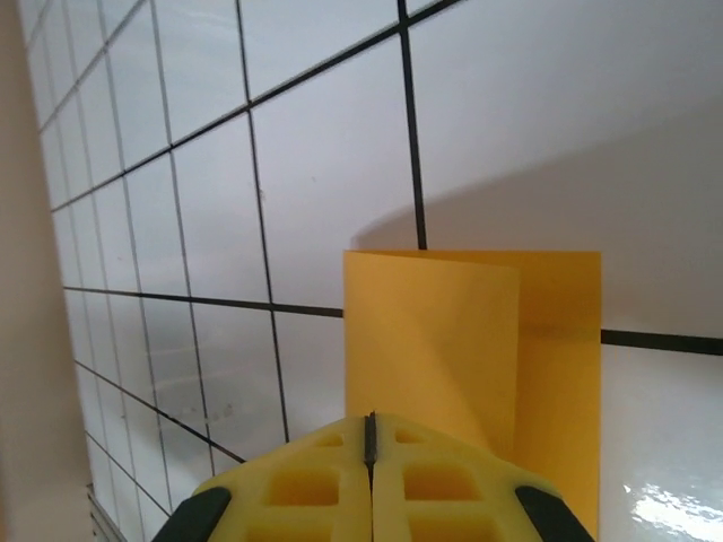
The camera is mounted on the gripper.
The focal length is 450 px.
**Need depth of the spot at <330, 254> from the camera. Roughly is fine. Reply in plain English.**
In this image, the depth of the spot at <330, 254> is roughly 19 centimetres.

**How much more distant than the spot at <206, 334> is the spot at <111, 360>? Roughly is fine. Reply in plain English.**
Compared with the spot at <206, 334>, the spot at <111, 360> is farther from the lens by 18 centimetres.

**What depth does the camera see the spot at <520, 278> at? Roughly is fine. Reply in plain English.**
The camera is separated from the spot at <520, 278> by 13 centimetres.

